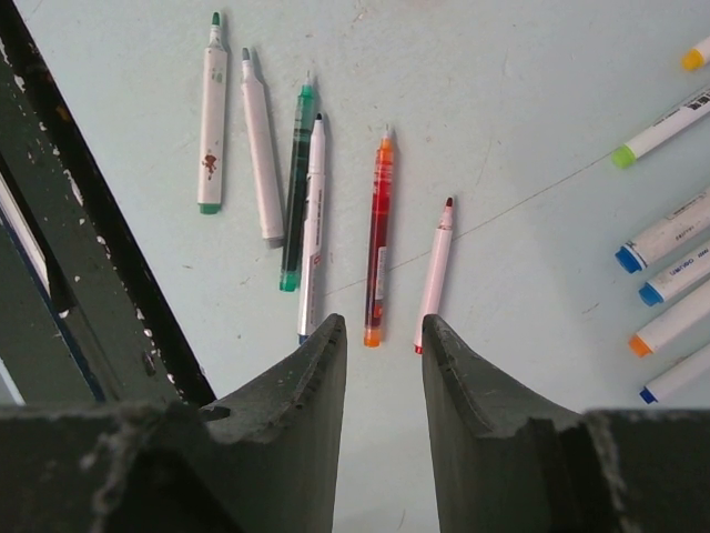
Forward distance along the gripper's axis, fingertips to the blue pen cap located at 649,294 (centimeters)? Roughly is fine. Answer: Moving straight along its axis, the tool tip reaches the level of the blue pen cap located at 649,294 after 6 cm.
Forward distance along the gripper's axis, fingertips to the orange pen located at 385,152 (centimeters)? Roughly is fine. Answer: Moving straight along its axis, the tool tip reaches the level of the orange pen located at 385,152 after 13 cm.
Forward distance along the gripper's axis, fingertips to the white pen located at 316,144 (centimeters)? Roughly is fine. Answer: Moving straight along its axis, the tool tip reaches the level of the white pen located at 316,144 after 14 cm.
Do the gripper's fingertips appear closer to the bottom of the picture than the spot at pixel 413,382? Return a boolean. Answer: False.
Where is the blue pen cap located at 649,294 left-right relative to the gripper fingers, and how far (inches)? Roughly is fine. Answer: To line the gripper up with the blue pen cap located at 649,294, it needs to move 5 in to the right.
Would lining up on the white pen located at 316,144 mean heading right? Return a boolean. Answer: false
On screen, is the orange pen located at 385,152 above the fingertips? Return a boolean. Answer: True.
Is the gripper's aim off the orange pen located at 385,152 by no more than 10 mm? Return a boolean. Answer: false
